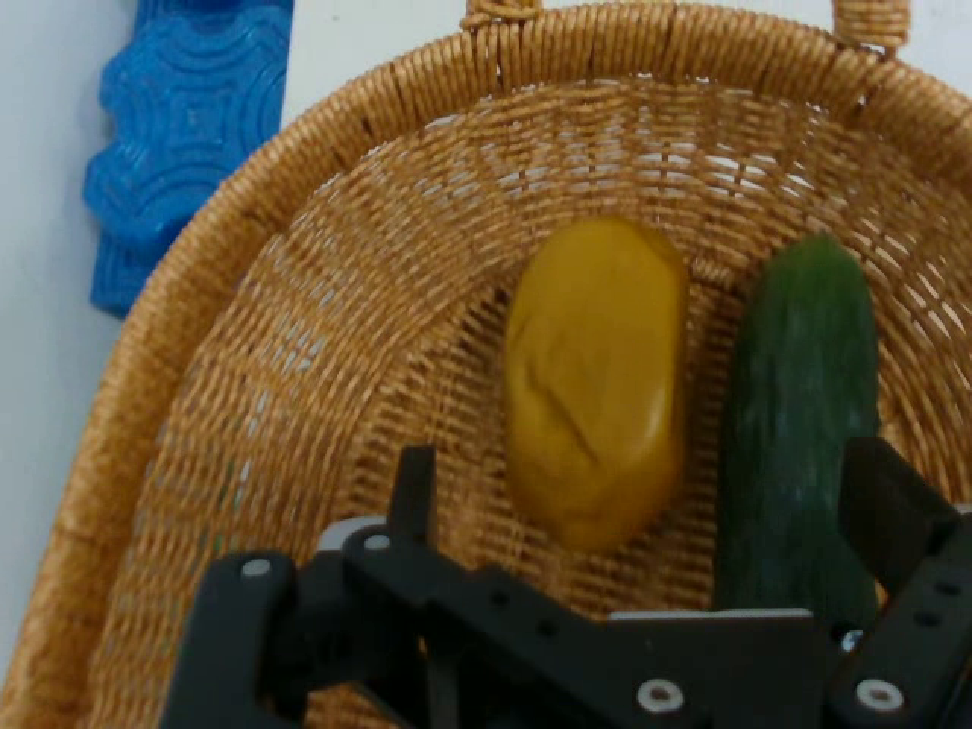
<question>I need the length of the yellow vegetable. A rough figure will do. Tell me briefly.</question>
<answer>The physical length of the yellow vegetable comes to roughly 9 cm.</answer>
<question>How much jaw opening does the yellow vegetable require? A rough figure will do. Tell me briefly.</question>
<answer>In reality, the yellow vegetable is 5 cm wide.</answer>
